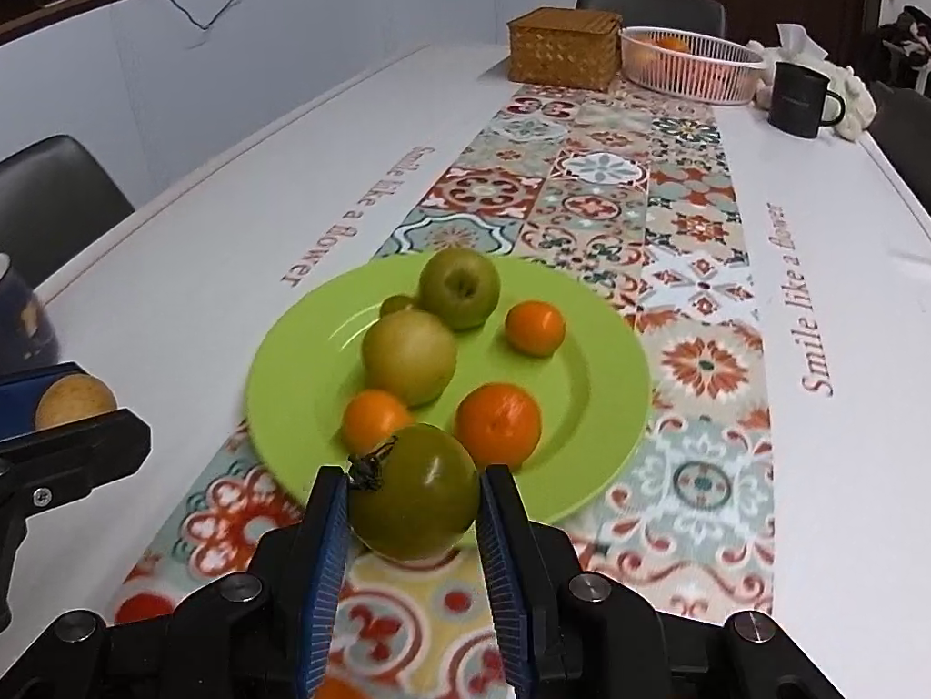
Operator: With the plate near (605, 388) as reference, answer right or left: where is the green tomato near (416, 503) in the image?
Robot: Left.
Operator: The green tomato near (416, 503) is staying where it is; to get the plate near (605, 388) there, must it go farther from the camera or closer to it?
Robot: Closer.
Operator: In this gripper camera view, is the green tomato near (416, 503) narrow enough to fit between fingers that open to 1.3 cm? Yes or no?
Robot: No.
